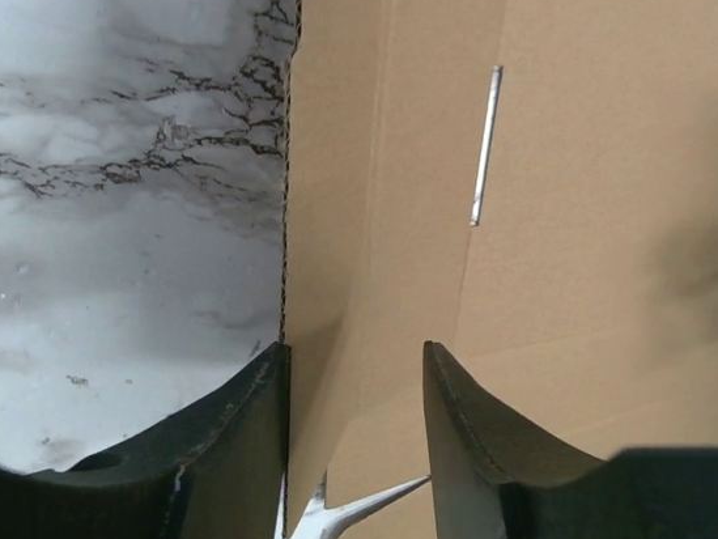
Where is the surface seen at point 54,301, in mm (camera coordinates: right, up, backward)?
(-87, -9, -165)

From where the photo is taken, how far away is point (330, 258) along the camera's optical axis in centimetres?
19.3

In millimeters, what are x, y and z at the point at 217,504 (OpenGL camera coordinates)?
(-19, -31, -76)

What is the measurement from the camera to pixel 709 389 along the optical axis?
35.3 centimetres

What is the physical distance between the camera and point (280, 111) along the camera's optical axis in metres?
0.175

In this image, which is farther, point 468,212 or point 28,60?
point 468,212

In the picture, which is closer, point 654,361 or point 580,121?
point 580,121

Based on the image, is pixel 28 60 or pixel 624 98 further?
pixel 624 98

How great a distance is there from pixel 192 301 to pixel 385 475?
0.122 m

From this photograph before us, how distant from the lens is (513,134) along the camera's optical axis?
216mm

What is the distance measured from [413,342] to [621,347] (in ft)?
0.449

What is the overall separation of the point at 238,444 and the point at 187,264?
10.2 cm

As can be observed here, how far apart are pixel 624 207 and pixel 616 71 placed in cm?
6.3

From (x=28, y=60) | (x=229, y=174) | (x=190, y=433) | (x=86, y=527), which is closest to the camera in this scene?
(x=86, y=527)

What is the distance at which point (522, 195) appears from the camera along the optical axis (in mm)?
228

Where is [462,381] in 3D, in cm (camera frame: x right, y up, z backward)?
(2.0, -2.2, -11.0)

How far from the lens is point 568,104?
0.731 feet

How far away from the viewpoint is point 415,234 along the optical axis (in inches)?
8.28

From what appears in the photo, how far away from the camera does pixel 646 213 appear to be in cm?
26.7

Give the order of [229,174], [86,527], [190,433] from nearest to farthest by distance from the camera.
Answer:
[86,527] < [190,433] < [229,174]

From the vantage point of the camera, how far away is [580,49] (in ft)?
0.708

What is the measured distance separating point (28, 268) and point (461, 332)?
0.521 feet

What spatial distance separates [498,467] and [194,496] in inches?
1.42
